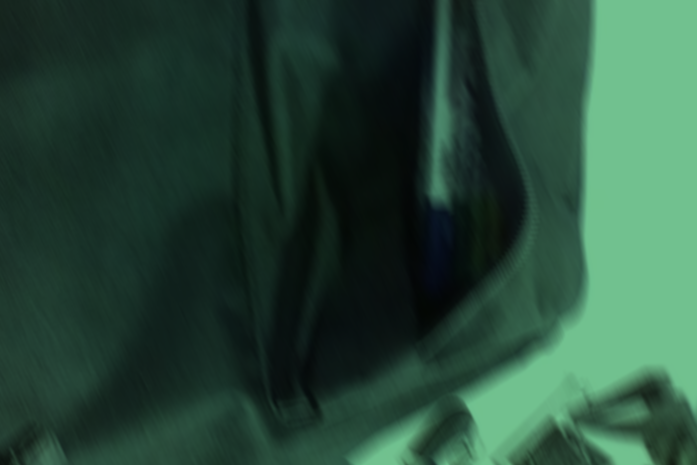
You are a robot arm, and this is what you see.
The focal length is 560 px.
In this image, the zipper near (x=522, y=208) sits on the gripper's right.
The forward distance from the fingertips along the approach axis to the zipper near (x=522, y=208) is 0.079 m.
